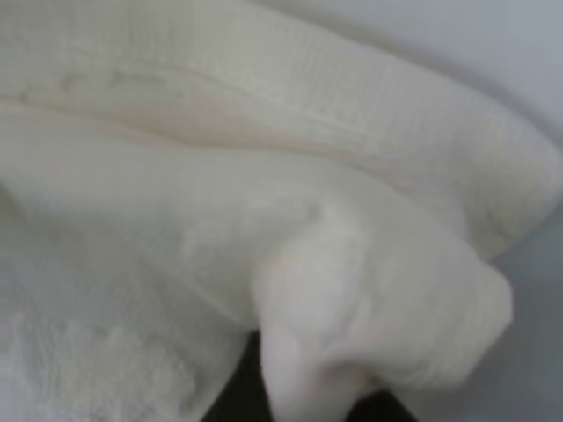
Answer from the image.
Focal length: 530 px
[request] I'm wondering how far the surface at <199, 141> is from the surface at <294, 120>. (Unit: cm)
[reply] 1.8 cm
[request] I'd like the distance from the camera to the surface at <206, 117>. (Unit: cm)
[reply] 9.4 cm
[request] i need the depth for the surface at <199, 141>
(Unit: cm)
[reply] 9.6 cm
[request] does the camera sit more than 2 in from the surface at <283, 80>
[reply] yes
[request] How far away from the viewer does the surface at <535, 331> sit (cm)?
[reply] 10.1 cm
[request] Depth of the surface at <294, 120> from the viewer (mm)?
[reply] 90 mm
